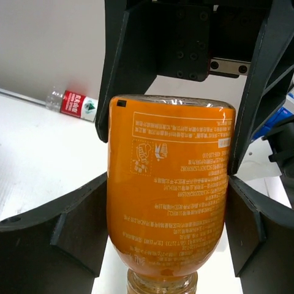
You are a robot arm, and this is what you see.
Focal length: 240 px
Tell me the distance from the viewpoint to the orange bottle seen at (167, 196). (in millimeters) Close to 96mm.
